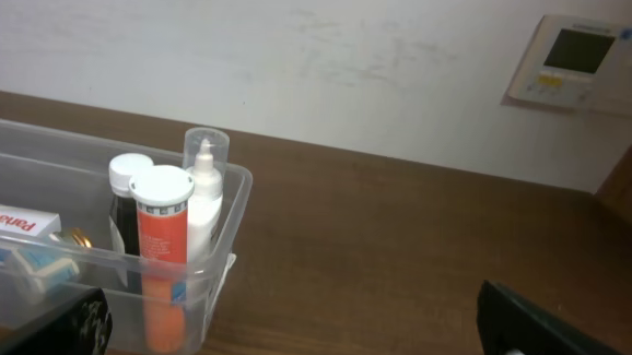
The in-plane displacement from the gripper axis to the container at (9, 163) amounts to 24.9 cm left and 5.0 cm down.
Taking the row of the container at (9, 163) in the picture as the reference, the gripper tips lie below it.
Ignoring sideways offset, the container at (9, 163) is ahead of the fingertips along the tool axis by 22.5 cm.
